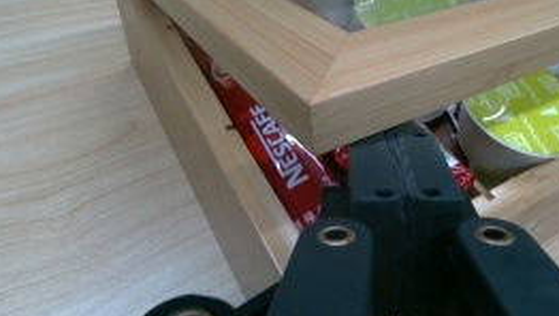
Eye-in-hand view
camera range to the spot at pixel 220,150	17 centimetres
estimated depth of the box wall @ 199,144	19 centimetres
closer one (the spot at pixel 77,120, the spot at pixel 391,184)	The spot at pixel 391,184
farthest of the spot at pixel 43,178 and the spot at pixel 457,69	The spot at pixel 43,178
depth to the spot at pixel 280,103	9 centimetres
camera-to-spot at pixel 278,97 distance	9 centimetres
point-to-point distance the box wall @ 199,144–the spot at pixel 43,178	11 centimetres
